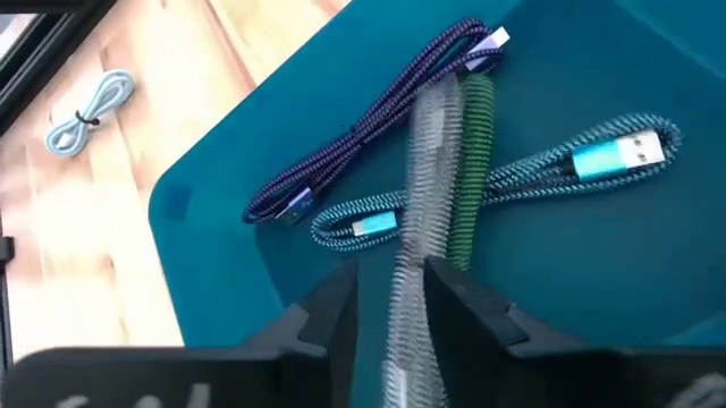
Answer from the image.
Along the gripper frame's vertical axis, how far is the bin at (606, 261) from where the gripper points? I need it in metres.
Down: 0.020 m.
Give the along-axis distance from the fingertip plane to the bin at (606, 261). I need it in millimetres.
41 mm.
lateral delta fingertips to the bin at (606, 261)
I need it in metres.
Right: 0.094 m.
